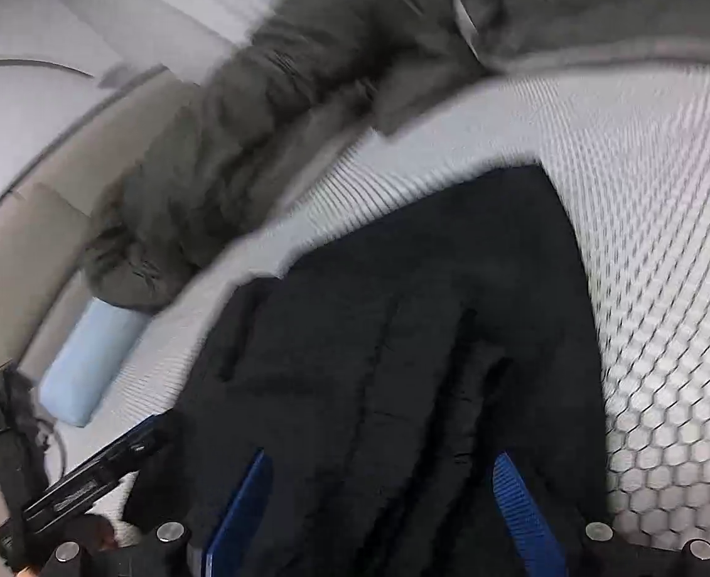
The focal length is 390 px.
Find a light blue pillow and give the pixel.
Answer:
(88, 365)

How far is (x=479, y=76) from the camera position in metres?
0.484

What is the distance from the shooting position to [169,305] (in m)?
0.732

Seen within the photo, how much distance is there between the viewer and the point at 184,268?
2.349 ft

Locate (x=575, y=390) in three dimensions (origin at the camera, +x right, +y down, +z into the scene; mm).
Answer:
(84, 36, 125)

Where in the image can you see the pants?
(402,365)

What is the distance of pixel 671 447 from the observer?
9.4 centimetres

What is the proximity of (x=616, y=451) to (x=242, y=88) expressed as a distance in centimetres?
70.9

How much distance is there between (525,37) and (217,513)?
0.593 m

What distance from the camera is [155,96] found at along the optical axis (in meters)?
1.585

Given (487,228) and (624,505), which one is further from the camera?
(487,228)

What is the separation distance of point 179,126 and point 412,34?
0.412 m

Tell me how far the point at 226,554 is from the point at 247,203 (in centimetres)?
63.1

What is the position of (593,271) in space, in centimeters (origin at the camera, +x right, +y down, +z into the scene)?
(12.0, -1.3, 16.8)

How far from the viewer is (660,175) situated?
181mm

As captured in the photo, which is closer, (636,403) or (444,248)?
(636,403)

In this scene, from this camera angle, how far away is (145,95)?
154.9cm

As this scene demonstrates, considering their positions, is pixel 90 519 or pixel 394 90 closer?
pixel 90 519

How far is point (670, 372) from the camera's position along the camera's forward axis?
0.112 metres
